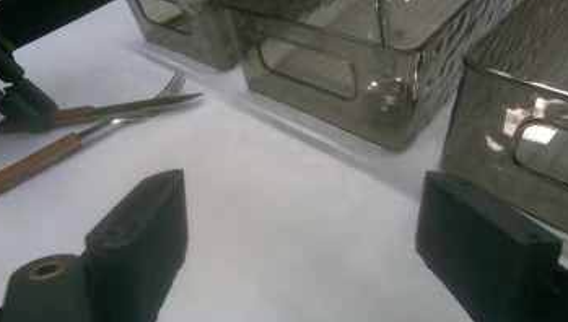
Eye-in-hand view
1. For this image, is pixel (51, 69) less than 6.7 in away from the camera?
Nope.
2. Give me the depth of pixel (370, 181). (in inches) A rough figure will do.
9 in.
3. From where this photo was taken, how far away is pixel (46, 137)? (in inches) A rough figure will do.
12 in.
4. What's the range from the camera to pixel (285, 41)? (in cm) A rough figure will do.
24 cm.
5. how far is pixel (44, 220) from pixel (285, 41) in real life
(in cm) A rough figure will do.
21 cm.
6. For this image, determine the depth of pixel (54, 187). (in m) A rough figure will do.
0.27 m.
